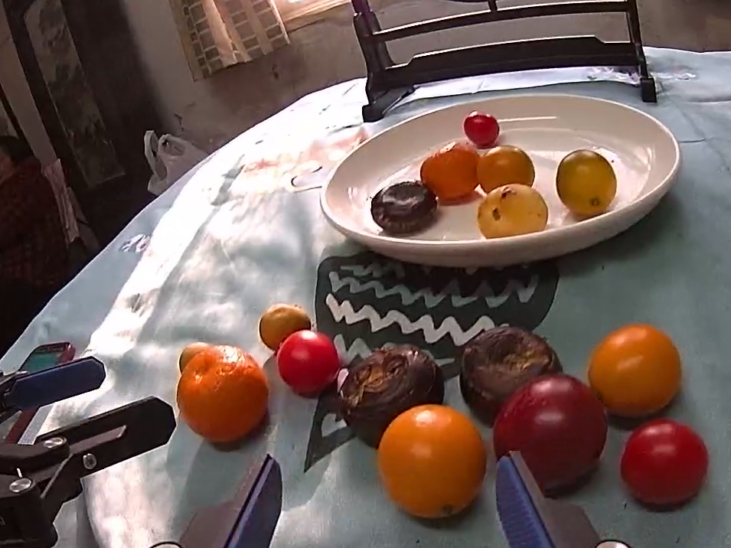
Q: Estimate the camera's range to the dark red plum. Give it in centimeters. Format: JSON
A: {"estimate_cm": 14.2}
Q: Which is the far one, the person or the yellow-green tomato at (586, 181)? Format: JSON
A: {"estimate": "person"}
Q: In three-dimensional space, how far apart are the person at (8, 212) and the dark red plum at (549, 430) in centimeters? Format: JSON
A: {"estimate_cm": 204.1}
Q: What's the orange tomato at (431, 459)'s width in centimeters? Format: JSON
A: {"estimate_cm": 3.7}
